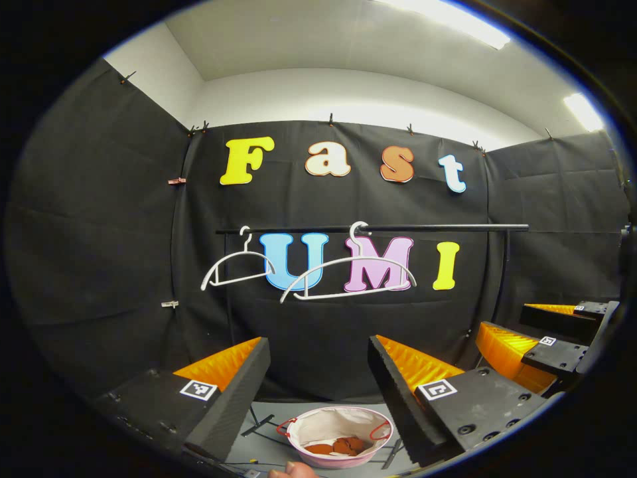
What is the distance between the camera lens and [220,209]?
3.285ft

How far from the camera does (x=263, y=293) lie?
993mm

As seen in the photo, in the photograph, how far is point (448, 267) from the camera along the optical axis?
3.480 ft

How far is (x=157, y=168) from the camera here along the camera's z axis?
785mm

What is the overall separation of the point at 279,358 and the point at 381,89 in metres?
2.122

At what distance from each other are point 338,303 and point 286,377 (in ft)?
1.986

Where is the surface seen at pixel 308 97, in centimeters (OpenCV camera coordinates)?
(-6.9, -108.9, 114.2)

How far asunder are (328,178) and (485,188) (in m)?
1.092

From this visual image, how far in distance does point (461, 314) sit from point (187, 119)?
239.4cm

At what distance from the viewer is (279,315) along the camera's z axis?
0.989 metres

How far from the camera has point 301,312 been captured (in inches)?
39.19

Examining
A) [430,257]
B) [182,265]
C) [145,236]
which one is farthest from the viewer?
[430,257]

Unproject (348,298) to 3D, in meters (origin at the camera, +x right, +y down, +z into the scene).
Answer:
(0.151, 0.337, 1.015)

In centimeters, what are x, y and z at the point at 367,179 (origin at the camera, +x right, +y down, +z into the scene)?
(25.9, -35.8, 106.5)

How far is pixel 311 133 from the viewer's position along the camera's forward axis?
1.071 m

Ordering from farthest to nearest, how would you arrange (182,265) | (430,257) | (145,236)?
(430,257) → (182,265) → (145,236)

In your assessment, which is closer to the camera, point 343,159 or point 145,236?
point 145,236

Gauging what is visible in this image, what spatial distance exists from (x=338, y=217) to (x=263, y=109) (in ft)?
3.161

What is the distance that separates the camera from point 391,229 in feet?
1.588

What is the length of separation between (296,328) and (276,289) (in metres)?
0.251

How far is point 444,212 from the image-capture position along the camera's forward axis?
42.64 inches

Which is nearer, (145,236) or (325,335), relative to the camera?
(145,236)

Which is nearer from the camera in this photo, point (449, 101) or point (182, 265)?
point (182, 265)
